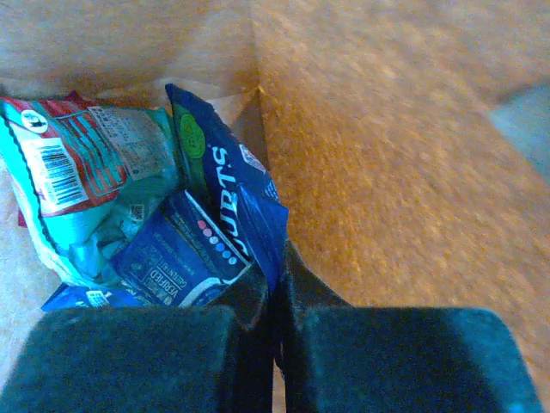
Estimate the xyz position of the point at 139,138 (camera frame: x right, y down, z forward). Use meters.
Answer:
(-0.090, -0.046, 0.214)

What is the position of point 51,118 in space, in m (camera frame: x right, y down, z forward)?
(-0.119, -0.048, 0.173)

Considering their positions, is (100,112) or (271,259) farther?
(100,112)

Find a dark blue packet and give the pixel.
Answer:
[230, 194]

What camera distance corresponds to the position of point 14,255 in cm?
20.0

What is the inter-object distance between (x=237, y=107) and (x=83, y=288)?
6.97 inches

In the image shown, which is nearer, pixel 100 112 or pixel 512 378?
pixel 512 378

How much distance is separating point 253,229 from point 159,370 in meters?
0.082

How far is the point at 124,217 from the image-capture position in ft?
0.647

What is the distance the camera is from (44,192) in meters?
0.167

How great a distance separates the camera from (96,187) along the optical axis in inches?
7.28

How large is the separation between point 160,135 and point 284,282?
0.561 ft

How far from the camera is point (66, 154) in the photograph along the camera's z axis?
0.174 metres

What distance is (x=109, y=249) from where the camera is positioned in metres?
0.192

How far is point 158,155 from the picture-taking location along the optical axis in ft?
0.728

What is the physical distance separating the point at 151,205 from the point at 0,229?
85 millimetres

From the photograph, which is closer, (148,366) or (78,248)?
(148,366)

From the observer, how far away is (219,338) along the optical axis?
3.5 cm
